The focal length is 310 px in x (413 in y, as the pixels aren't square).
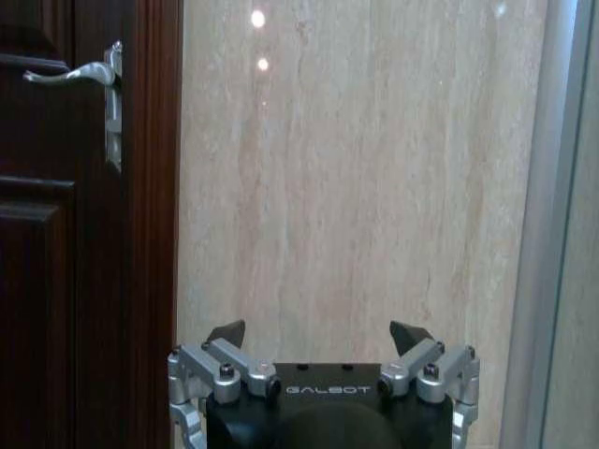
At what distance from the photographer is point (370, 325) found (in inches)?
17.36

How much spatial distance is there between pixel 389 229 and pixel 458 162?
0.125 metres

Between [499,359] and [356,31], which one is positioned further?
[499,359]

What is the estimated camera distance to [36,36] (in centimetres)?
45.6

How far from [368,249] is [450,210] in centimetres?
13.0

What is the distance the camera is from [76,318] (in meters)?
0.494

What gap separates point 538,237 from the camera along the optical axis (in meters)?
0.433

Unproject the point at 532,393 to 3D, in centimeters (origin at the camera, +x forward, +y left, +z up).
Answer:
(43.2, -33.5, -17.9)

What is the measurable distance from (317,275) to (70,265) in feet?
1.324

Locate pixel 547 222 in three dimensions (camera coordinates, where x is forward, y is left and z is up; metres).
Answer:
(0.426, -0.351, 0.008)

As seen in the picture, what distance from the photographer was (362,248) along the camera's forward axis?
16.96 inches

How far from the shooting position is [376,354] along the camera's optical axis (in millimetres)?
445

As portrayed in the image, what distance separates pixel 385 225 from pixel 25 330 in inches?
23.22

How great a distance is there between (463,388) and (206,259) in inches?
13.23

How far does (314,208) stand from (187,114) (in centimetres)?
19.1

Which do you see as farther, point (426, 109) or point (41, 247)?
point (41, 247)

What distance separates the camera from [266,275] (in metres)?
0.420

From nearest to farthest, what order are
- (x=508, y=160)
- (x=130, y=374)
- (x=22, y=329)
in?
(x=130, y=374)
(x=508, y=160)
(x=22, y=329)

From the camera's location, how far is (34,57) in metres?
0.457

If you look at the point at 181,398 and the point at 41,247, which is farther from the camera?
the point at 41,247

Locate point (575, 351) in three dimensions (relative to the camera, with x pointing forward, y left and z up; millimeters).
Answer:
(451, -415, -139)

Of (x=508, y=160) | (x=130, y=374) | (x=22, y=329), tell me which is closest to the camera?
(x=130, y=374)

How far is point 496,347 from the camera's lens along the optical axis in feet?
1.518
